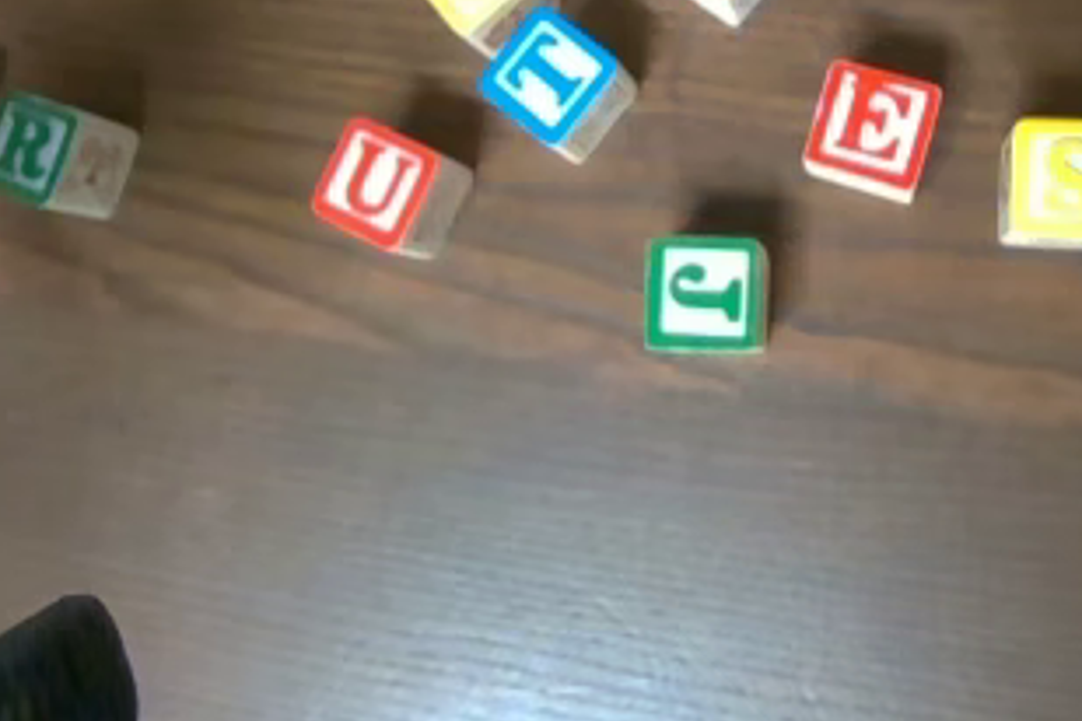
(1) If this photo were mirrored horizontally, which would appear on the right, the yellow cube at x=1073, y=159 or the red-faced cube at x=877, y=106?
1. the red-faced cube
2. the yellow cube
Solution: 1. the red-faced cube
(2) To remove the yellow cube at x=1073, y=159 from the shot by discarding one half, right or left, which half goes?
1. right
2. left
Solution: 1. right
(3) Which side of the red-faced cube at x=877, y=106 would I tap, right or left as seen in the image, to move it closer to the green-faced cube at x=705, y=271?
1. right
2. left
Solution: 1. right
(4) If this image loads line by line from the bottom up, which of the red-faced cube at x=877, y=106 or the green-faced cube at x=705, y=271 appears on screen first?
1. the green-faced cube
2. the red-faced cube
Solution: 1. the green-faced cube
